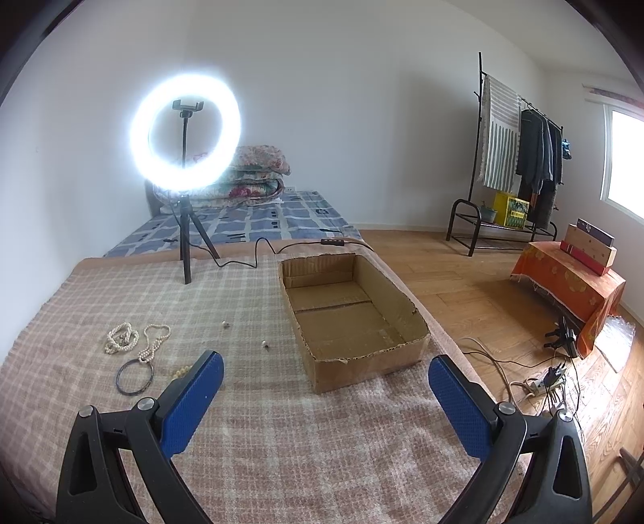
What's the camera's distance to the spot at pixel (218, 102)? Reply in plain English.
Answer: The camera is 37.9 centimetres from the spot at pixel (218, 102).
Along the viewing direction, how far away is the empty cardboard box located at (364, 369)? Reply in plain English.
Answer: I'd estimate 28.5 centimetres.
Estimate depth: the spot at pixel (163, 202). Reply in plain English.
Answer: It's about 108.8 centimetres away.
